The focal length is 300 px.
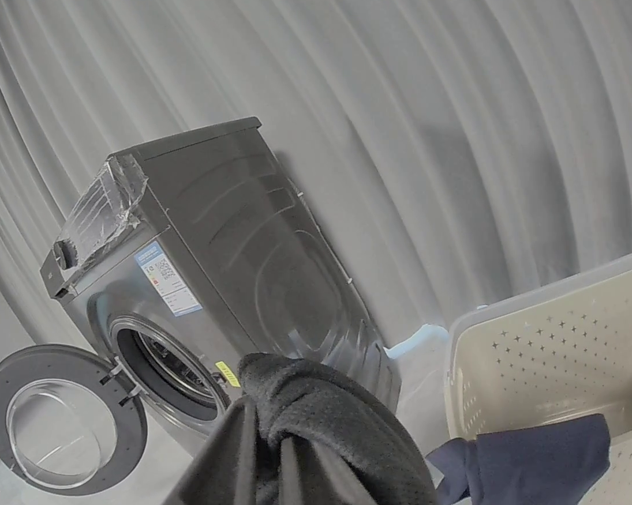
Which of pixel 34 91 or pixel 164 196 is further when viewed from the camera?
pixel 34 91

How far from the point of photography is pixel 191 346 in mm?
453

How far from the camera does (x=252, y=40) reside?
706mm

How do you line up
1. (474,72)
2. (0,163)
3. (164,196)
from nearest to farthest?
1. (164,196)
2. (474,72)
3. (0,163)

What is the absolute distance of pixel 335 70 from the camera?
65.7cm

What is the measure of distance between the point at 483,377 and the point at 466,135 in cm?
50.7

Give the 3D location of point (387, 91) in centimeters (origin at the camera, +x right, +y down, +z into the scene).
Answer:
(19.4, -40.6, 70.9)

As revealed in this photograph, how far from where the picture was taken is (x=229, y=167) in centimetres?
50.3

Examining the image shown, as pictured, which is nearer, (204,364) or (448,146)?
(204,364)

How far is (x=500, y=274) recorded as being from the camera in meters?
0.808

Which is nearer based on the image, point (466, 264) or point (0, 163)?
point (466, 264)

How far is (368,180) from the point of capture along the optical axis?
2.696 ft

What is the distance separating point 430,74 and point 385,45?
0.136 m

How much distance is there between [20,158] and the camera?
115.5 cm

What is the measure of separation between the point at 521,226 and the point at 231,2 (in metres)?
0.990

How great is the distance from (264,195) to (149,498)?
1.125 metres

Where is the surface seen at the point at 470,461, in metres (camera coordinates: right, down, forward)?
(0.173, 0.221, 0.272)

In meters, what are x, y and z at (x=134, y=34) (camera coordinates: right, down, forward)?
(-0.545, -0.699, 0.694)

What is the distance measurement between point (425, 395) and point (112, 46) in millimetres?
1526

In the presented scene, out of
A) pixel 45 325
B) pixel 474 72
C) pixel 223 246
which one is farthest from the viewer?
pixel 45 325

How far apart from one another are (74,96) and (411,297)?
1510mm

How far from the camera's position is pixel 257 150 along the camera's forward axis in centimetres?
59.7

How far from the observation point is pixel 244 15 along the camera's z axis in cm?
68.2
